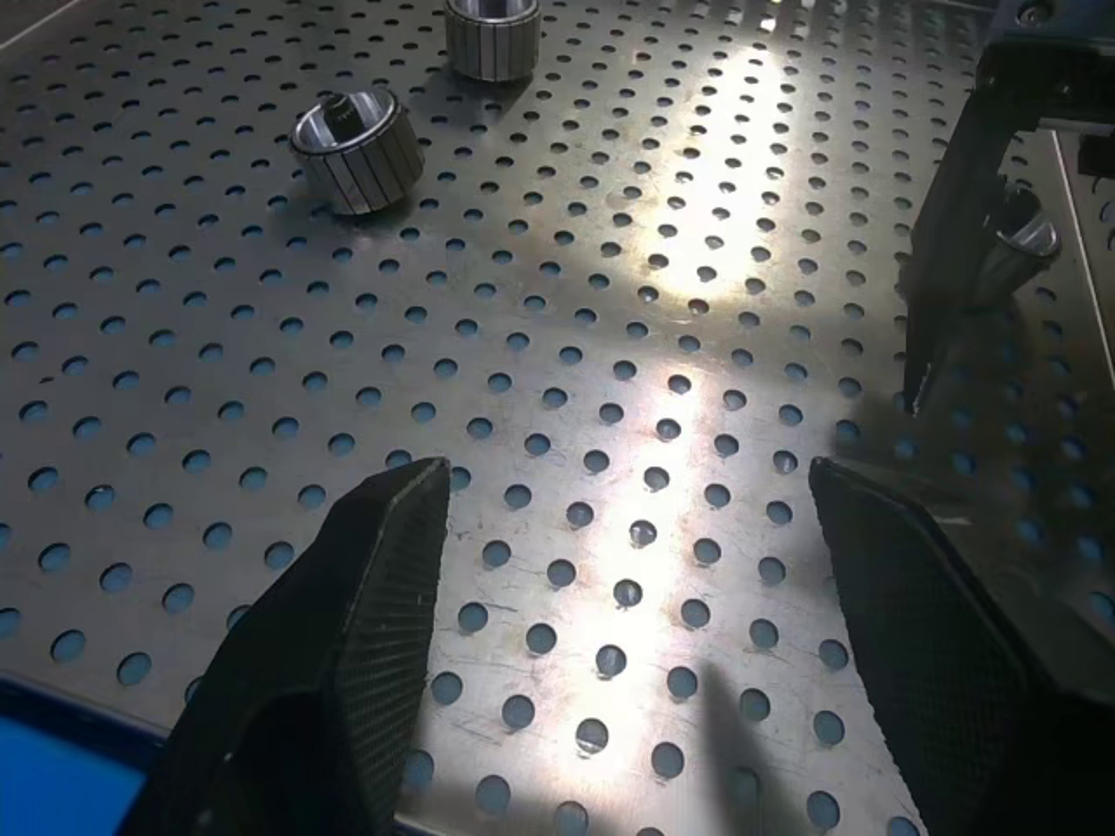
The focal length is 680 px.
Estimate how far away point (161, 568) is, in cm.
14.2
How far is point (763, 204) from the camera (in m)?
0.224
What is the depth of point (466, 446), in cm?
16.4
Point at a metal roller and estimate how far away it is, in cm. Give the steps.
Location: (354, 143)
Endpoints: (328, 96), (389, 204)
Size in pixels = √((389 - 328)² + (204 - 96)²) = 124 px
True size ≈ 3.4 cm
Depth = focal length × true size / size in pixels = 680 × 3.4 / 124 = 18.6 cm
